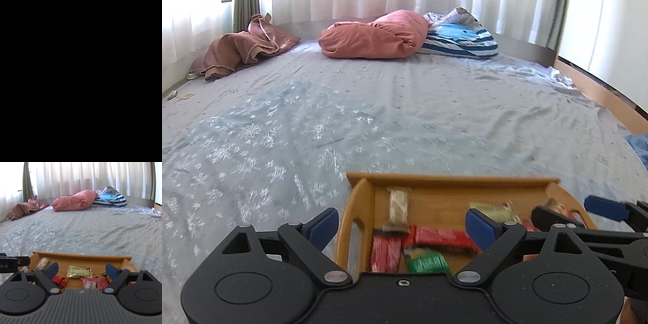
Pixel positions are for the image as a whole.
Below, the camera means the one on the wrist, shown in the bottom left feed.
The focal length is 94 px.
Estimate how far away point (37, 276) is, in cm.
7.2
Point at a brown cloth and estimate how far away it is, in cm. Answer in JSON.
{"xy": [26, 208], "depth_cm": 100.8}
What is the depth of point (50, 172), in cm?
122.2
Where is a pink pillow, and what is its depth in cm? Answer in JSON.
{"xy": [75, 200], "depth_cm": 95.3}
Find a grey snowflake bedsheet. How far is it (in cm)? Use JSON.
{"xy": [77, 236], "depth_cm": 46.6}
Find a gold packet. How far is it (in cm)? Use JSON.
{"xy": [79, 271], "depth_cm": 26.0}
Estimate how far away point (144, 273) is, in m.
0.07
